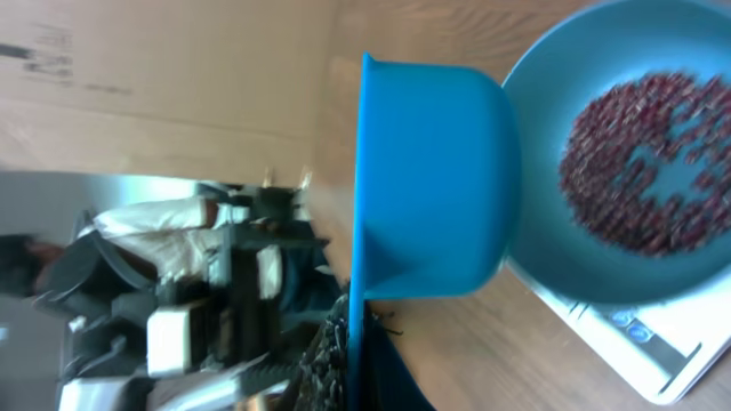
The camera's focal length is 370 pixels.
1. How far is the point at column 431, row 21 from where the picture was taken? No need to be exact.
53 cm.
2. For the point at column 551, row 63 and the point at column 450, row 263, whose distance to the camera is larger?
The point at column 551, row 63.
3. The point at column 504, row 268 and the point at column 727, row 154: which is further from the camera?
The point at column 504, row 268.
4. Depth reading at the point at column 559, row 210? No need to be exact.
27 cm.
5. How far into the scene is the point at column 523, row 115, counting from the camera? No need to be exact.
27 cm.
